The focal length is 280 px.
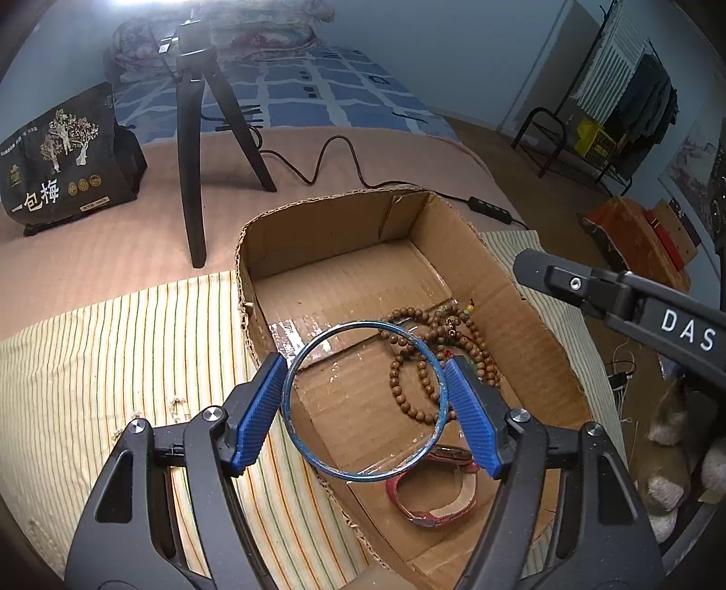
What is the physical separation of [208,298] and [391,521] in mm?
207

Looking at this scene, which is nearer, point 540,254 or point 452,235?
point 540,254

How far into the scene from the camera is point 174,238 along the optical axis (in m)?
0.220

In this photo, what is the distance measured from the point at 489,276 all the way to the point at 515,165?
1.524m

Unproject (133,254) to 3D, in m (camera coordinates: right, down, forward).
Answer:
(-0.218, -0.031, 0.197)

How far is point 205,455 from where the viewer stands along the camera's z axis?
54mm

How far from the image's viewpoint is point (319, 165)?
308mm

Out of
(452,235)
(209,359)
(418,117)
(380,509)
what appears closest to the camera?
(380,509)

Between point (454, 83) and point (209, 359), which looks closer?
point (209, 359)

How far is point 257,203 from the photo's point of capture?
0.266 m

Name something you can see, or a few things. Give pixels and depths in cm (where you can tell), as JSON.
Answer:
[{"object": "thin blue bangle", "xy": [363, 323]}, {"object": "red-strapped watch", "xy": [431, 504], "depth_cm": 14.1}, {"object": "ring-light tripod", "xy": [190, 159]}, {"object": "black snack bag", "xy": [59, 167]}, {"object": "striped cloth", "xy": [113, 363]}, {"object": "open cardboard box", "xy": [317, 226], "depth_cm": 20.0}]

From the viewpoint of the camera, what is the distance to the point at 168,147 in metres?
0.289

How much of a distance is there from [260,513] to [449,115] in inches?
77.06

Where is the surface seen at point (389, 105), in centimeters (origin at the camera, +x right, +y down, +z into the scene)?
(5.9, -40.8, 53.6)

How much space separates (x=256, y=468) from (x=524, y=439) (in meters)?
0.154

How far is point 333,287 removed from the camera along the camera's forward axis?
0.218 m

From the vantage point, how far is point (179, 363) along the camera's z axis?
0.162 meters

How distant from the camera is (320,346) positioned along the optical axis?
187 mm
